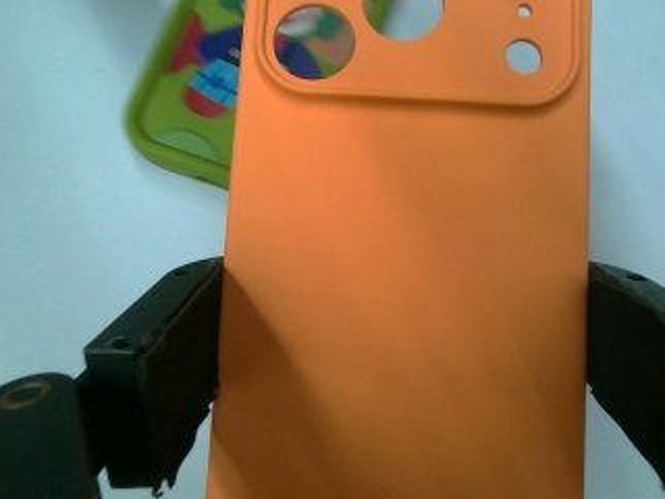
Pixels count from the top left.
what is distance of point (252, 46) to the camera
8.5 centimeters
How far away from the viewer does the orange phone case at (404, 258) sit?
8.0 centimeters
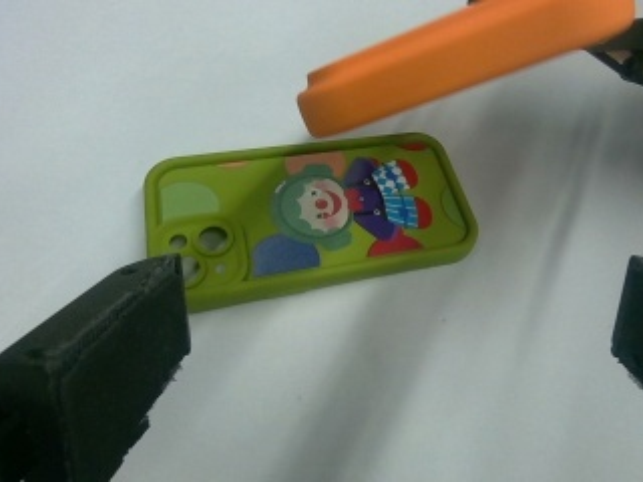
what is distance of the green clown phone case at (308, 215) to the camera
20.7 centimeters
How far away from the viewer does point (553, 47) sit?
8.1 centimeters
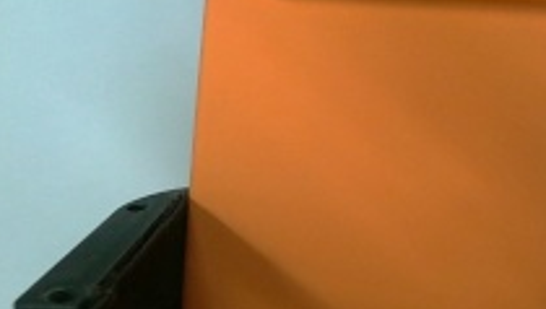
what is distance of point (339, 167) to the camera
8.1 centimeters
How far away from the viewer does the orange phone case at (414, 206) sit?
7.8 centimeters
